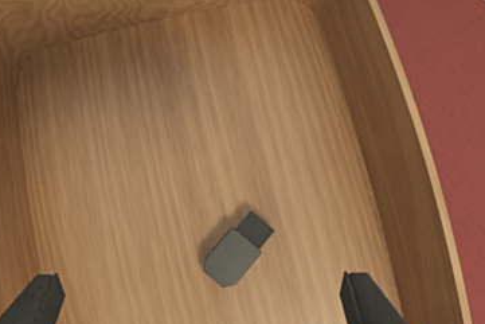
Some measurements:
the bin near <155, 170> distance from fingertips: 5.8 in
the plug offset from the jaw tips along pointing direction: 3.8 in
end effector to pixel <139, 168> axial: 5.4 in
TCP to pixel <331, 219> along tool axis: 4.7 in
